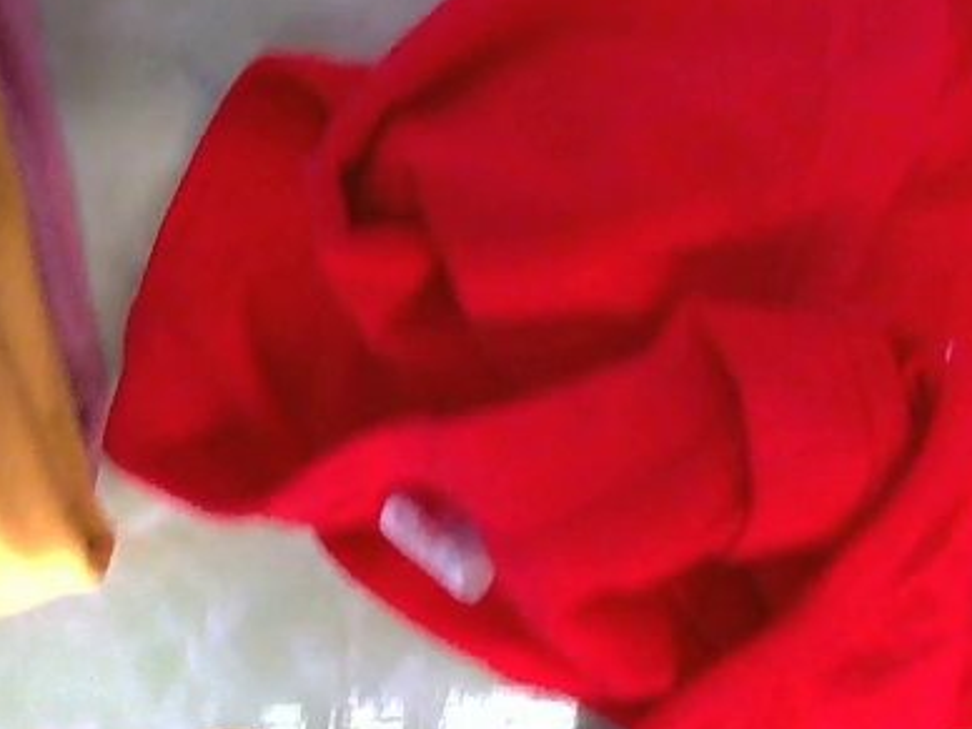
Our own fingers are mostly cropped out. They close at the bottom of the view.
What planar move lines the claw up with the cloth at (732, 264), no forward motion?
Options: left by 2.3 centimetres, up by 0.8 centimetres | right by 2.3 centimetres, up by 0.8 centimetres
right by 2.3 centimetres, up by 0.8 centimetres
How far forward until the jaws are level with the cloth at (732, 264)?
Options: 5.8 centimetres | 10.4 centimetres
10.4 centimetres
